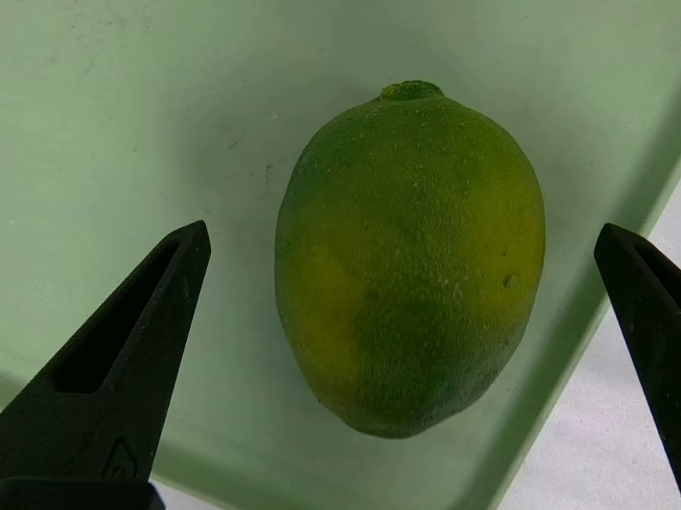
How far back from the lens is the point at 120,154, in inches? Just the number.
6.5
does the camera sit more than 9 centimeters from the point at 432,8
Yes.
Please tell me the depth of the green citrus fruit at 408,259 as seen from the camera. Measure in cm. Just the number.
9.6
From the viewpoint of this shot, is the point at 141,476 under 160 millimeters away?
Yes.
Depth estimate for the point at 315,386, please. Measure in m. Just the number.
0.119
